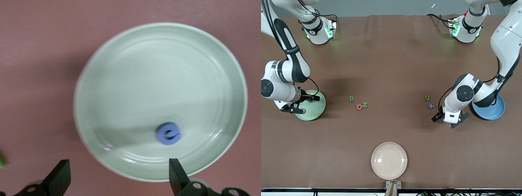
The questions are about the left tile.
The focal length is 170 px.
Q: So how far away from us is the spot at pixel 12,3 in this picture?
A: About 18.4 centimetres
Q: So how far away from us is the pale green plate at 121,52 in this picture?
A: About 19.1 centimetres
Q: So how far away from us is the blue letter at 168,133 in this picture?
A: About 22.0 centimetres
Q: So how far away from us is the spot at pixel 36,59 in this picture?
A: About 20.2 centimetres
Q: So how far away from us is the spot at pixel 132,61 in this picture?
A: About 19.8 centimetres
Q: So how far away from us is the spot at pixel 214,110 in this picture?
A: About 21.2 centimetres
